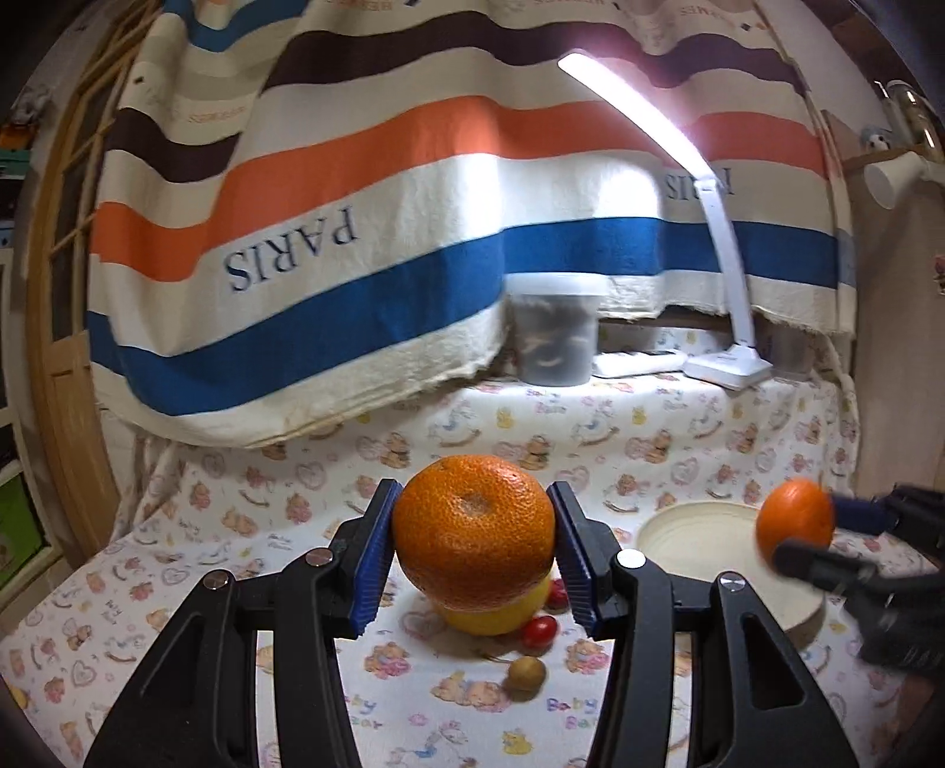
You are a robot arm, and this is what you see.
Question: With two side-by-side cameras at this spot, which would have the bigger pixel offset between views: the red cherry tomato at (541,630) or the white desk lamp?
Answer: The red cherry tomato.

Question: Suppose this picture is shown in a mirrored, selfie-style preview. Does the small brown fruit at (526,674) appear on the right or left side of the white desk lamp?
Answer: Right.

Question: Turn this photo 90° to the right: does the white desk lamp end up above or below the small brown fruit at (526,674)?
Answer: Below.

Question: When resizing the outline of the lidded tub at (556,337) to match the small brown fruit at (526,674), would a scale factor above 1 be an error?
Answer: Yes.

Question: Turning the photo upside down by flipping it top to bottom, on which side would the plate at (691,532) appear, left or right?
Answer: Right.

